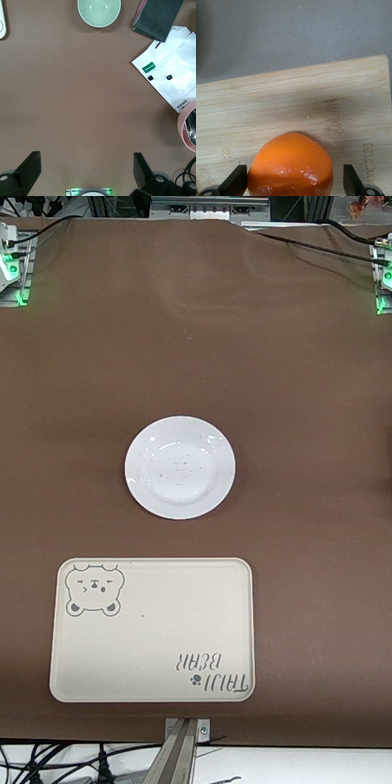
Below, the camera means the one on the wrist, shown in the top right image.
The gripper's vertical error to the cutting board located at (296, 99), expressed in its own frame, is 68 mm up.
